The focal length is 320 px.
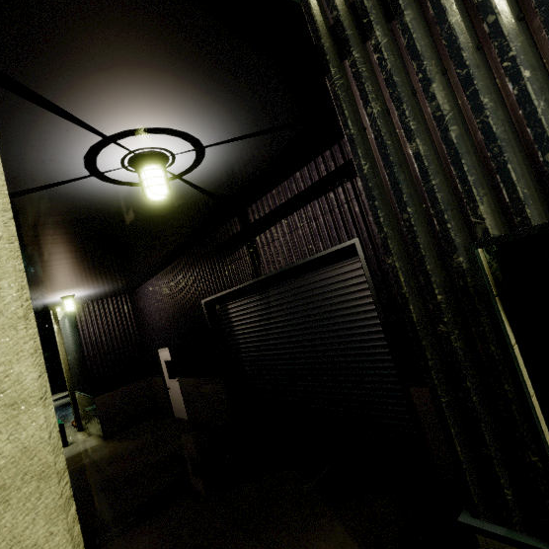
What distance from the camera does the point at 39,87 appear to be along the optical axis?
2.15 m

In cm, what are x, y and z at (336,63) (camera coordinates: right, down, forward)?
(39, -133, 195)

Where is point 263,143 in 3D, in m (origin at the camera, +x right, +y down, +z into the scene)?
(-0.13, -1.59, 3.79)

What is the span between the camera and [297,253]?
17.5 ft

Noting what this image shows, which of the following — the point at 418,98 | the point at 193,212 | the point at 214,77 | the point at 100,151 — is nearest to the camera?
the point at 418,98

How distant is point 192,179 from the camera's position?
4198 mm

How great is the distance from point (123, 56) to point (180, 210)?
10.6 feet

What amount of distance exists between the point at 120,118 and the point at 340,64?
187 cm

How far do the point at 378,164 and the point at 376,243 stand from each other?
2451 mm

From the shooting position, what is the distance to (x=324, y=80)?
2919 mm

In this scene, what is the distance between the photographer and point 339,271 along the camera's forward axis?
16.7 feet

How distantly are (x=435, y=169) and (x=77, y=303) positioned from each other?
12.8 meters

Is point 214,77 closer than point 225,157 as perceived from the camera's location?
Yes

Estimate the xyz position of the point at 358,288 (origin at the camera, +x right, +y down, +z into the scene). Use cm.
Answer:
(131, 21, 487)

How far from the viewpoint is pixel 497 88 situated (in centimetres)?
137

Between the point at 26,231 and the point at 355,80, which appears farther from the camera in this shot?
the point at 26,231

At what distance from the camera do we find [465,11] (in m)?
1.41

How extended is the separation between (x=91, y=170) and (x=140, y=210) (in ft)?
4.77

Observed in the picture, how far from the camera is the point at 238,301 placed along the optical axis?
7.52m

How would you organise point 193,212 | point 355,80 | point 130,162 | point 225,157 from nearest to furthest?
point 355,80 < point 130,162 < point 225,157 < point 193,212

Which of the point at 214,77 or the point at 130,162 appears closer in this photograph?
the point at 214,77

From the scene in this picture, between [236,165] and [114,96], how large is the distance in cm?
190

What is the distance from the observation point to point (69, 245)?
5368mm
